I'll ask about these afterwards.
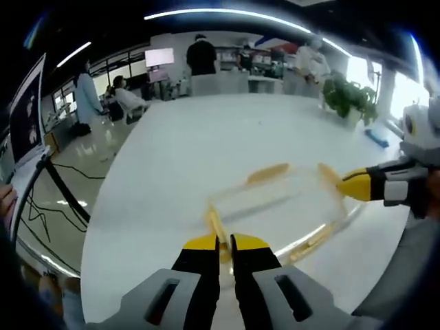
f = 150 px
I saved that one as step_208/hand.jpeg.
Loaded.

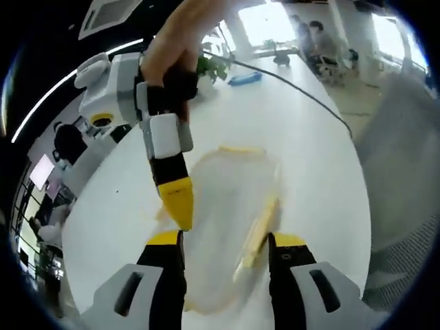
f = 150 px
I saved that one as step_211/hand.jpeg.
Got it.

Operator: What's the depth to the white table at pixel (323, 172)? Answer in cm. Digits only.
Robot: 18.4
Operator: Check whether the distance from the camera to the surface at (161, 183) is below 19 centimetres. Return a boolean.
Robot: True
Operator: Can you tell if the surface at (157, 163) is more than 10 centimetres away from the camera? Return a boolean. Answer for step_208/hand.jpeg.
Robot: True
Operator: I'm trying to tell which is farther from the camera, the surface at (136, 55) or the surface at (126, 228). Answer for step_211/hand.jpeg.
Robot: surface at (126, 228)
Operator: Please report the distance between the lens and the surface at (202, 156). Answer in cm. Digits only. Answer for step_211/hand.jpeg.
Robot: 32.0
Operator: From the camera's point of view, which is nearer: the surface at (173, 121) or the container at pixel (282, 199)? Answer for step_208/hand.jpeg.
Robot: container at pixel (282, 199)
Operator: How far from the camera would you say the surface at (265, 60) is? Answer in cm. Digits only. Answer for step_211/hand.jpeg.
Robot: 113.1
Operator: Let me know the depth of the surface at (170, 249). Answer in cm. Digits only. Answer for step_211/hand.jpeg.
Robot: 7.8
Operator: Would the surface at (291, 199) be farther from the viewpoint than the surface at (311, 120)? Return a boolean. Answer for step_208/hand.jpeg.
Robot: False
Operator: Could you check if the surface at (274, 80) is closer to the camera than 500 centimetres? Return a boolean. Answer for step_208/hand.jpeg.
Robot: True
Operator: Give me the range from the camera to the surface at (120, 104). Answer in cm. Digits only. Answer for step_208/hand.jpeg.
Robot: 152.2
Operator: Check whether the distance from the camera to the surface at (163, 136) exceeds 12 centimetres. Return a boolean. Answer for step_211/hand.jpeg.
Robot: False
